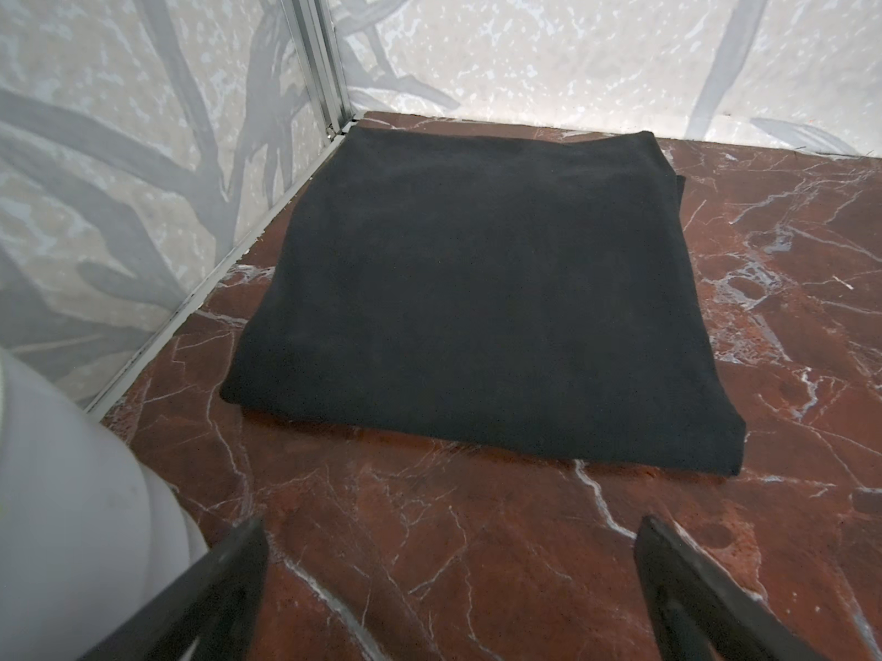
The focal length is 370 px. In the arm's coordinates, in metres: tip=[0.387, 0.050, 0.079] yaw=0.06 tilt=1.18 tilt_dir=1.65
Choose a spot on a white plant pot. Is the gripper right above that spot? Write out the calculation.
White plant pot: at (35, 581)
Spot straight below the gripper: (457, 588)
Offset right in the picture ≈ -0.074 m
Offset up in the picture ≈ -0.011 m
Picture right, in the arm's axes = (cos(yaw), sin(yaw)) = (cos(0.06), sin(0.06)) = (0.998, 0.060)
Picture up, in the arm's axes = (-sin(yaw), cos(yaw)) = (-0.060, 0.998)
Move = offset right × picture right + offset up × picture up = -0.074 × (0.998, 0.060) + (-0.011) × (-0.060, 0.998) = (-0.073, -0.015) m
Target = tip + move = (0.387, 0.050) + (-0.073, -0.015) = (0.314, 0.035) m
Length of the move = √((-0.073)² + (-0.015)²) = 0.075 m
Lined up (within 0.02 m)? 0.075 ≥ 0.02, so no
